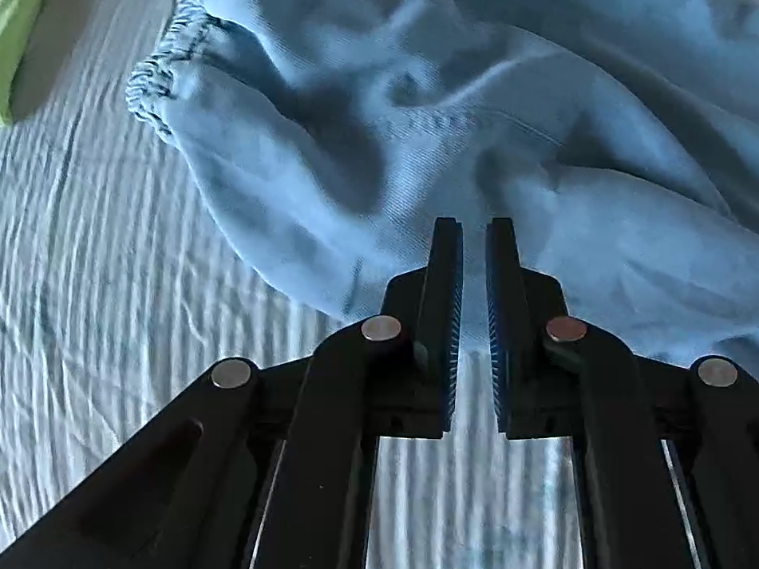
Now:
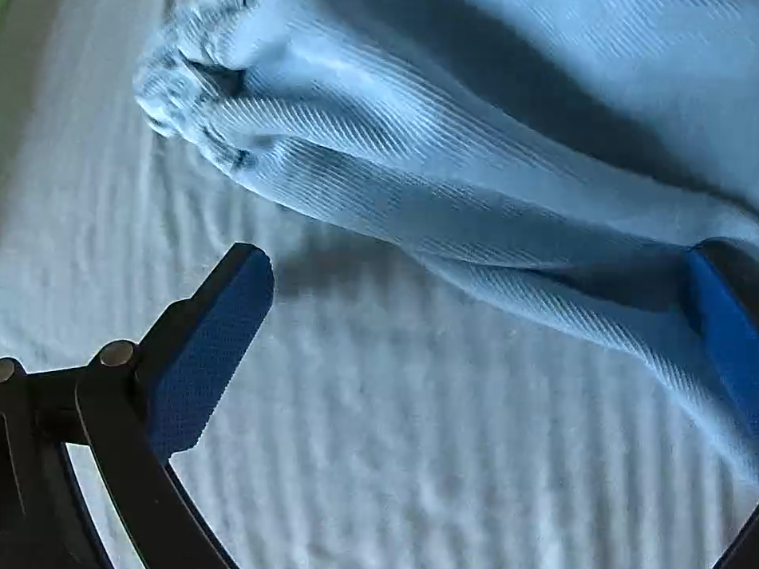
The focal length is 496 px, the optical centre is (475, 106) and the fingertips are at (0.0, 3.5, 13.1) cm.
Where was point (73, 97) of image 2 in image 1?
[112, 24]
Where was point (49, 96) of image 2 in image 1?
[94, 22]
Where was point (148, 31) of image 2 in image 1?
out of view
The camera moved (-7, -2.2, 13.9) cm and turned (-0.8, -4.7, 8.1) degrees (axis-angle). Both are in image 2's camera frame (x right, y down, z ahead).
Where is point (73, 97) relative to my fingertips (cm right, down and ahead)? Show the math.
Match in image 1: (112, 24)
Lens distortion: too large to triangulate
Depth ≈ 14.7 cm
Right of the camera ≈ -15.8 cm
Down from the camera ≈ -0.4 cm
From the fingertips = (right, down, depth) − fingertips = (-15.8, -0.4, 14.7) − (0.0, 3.5, 13.1) = (-15.8, -3.9, 1.6) cm
Would the fingertips close on that exact spot? no
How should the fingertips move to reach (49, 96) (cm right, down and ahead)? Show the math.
Match in image 1: (94, 22)
Lens distortion: too large to triangulate
Depth ≈ 15.0 cm
Right of the camera ≈ -17.8 cm
Down from the camera ≈ -0.4 cm
From the fingertips = (right, down, depth) − fingertips = (-17.8, -0.4, 15.0) − (0.0, 3.5, 13.1) = (-17.8, -3.9, 1.9) cm
Would the fingertips close on that exact spot? no
